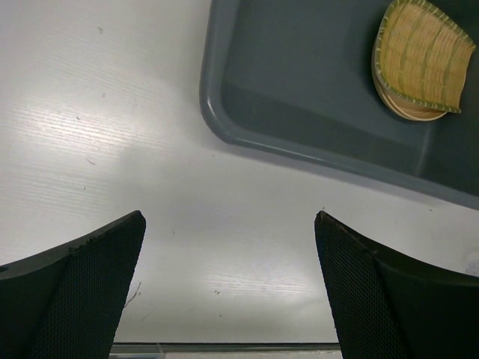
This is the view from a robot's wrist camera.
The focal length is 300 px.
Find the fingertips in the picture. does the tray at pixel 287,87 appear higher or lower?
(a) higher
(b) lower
a

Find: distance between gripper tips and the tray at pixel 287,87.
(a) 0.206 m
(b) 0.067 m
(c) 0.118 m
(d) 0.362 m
d

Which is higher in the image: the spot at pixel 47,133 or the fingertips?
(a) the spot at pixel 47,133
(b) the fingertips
a

